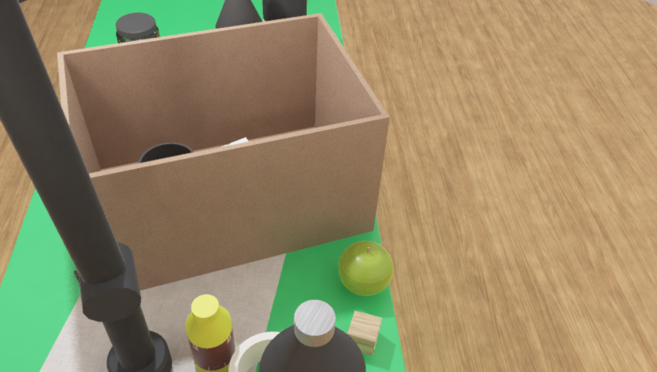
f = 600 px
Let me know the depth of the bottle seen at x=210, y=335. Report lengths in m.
0.670 m
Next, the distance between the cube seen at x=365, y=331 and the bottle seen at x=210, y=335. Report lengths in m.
0.192 m
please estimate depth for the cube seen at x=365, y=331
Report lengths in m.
0.741 m
